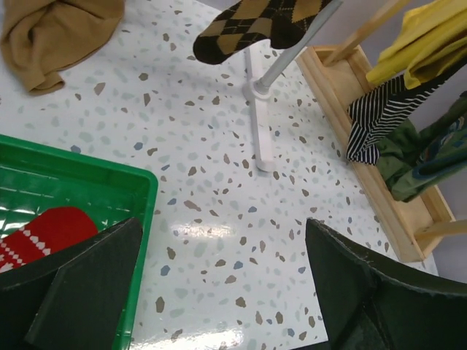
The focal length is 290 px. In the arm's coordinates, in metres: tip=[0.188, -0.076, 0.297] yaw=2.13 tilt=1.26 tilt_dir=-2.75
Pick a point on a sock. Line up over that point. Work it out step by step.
Sock: pixel (252, 21)
Spot straight below the gripper: (130, 265)
Error right in the image ≈ 0.091 m
Error up in the image ≈ 0.319 m
Image right, in the arm's axes = (cos(yaw), sin(yaw)) = (cos(2.13), sin(2.13)) = (-0.531, 0.848)
Image up, in the arm's axes = (-sin(yaw), cos(yaw)) = (-0.848, -0.531)
Move = error right × image right + error up × image up = 0.091 × (-0.531, 0.848) + 0.319 × (-0.848, -0.531) = (-0.319, -0.092) m
New position = tip + move = (0.188, -0.076) + (-0.319, -0.092) = (-0.131, -0.168) m
Length of the move = √((-0.319)² + (-0.092)²) = 0.332 m
Lined up before moving (within 0.02 m)? 0.332 ≥ 0.02, so no
